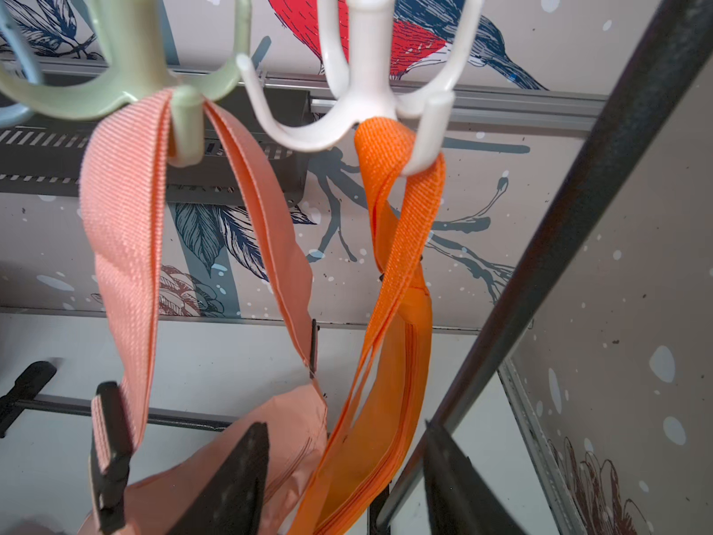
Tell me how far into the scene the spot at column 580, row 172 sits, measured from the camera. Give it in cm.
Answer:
10.1 centimetres
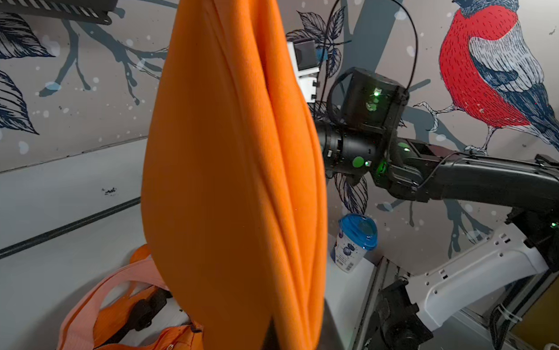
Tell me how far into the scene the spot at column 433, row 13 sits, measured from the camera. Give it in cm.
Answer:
59.2 centimetres
